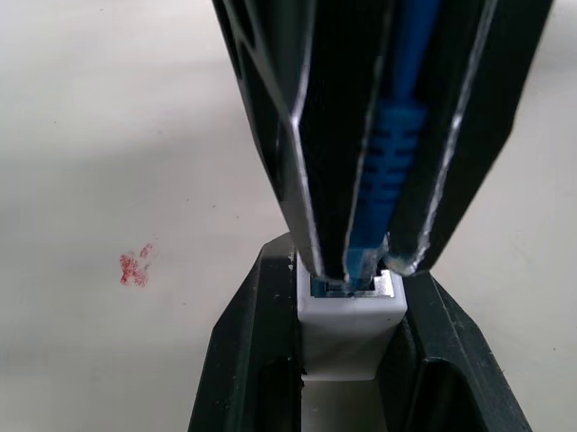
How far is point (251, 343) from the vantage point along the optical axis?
0.060 m

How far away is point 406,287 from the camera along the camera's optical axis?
0.071 m

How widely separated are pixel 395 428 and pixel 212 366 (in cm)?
3.7

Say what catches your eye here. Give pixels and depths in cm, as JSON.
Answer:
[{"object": "white coupler", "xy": [351, 323], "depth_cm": 6.6}]

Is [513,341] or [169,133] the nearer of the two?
[513,341]

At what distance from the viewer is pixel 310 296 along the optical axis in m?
0.067

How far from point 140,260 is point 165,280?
11 mm

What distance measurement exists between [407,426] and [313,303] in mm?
28

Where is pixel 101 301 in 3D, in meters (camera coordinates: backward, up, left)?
(-0.104, -0.024, 0.052)

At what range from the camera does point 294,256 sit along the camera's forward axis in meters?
0.077

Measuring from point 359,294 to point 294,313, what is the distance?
0.040ft

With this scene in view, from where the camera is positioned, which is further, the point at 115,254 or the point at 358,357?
the point at 115,254

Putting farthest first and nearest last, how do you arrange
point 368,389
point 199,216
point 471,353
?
1. point 199,216
2. point 368,389
3. point 471,353

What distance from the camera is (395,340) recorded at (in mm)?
68

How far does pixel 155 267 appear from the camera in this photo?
10.9 cm

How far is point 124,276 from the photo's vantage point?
10.8cm

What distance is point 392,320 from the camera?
6.6 centimetres

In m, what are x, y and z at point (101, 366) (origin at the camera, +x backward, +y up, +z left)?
(-0.095, -0.038, 0.047)
